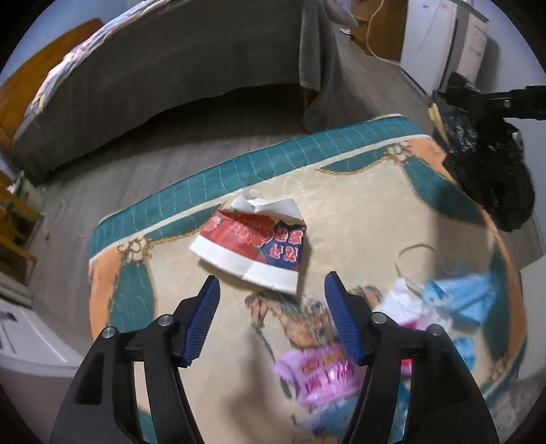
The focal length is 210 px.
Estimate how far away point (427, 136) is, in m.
0.224
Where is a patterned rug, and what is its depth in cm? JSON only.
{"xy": [372, 190], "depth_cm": 19.8}
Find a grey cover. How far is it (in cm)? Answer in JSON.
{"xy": [272, 48], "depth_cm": 38.4}
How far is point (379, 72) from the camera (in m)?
0.795
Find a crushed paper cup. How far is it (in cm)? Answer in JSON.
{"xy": [253, 239], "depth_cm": 17.4}
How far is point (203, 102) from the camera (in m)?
0.743
